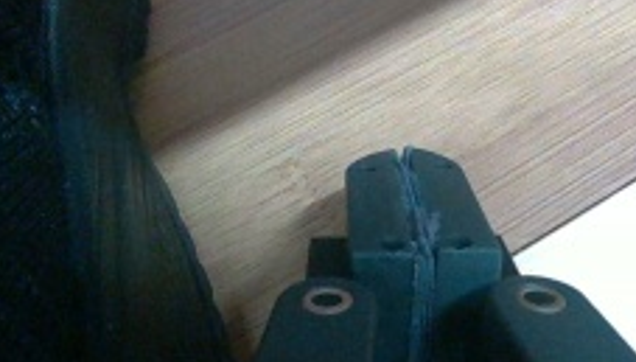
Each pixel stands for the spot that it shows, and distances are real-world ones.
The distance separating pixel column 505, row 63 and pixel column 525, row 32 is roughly 9 millimeters.
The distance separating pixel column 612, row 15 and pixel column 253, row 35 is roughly 81 millimeters.
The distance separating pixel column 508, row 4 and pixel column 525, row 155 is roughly 40 millimeters.
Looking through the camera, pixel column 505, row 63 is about 129 millimeters away.
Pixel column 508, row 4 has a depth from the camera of 136 millimeters.
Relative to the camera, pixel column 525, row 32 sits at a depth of 132 millimeters.
